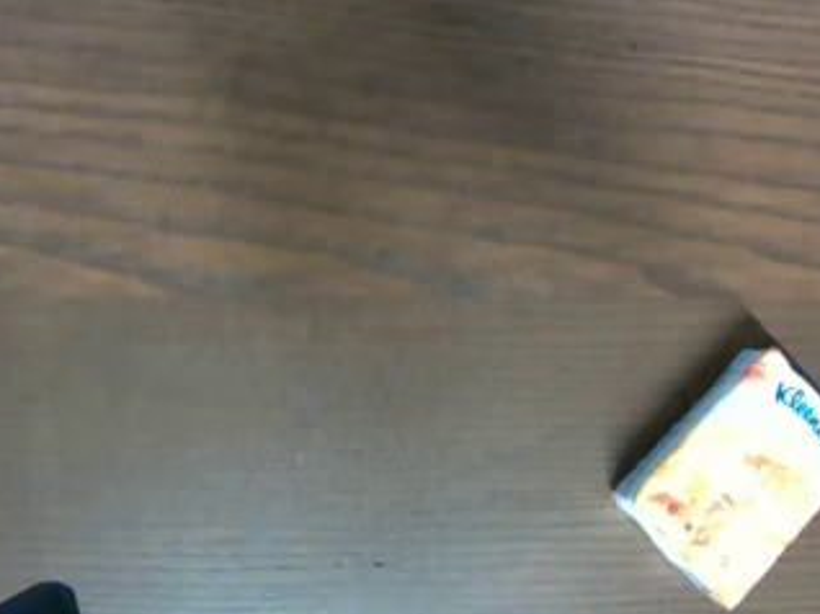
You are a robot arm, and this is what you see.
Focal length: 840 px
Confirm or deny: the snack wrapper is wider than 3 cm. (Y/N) Y
